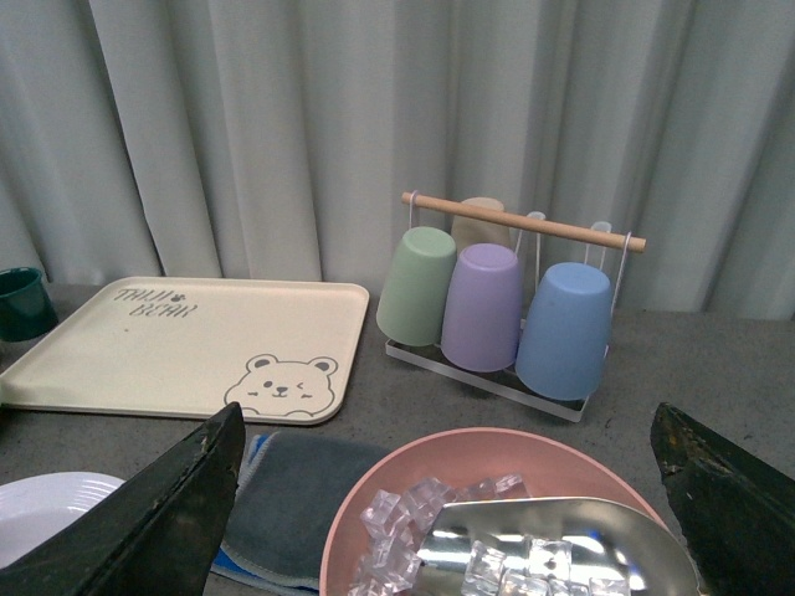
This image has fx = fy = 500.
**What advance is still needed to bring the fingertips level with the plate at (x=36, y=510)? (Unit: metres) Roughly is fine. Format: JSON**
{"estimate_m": 0.17}

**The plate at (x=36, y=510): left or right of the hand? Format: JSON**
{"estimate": "left"}

